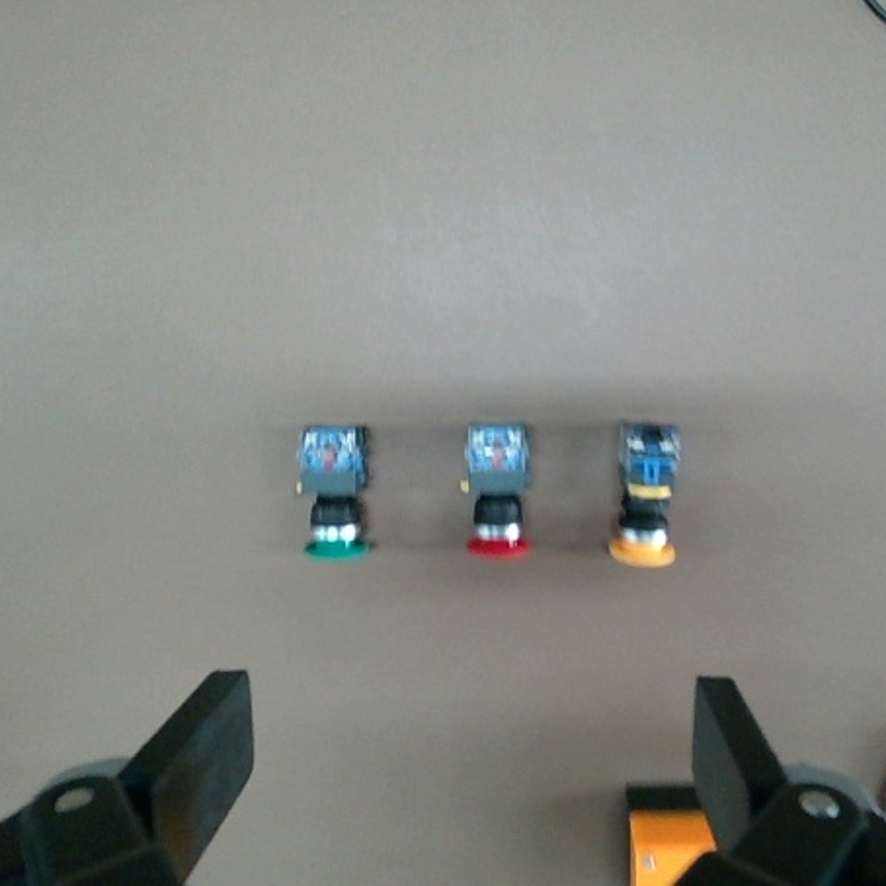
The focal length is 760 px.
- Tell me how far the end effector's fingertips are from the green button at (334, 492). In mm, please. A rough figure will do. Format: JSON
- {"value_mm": 293}
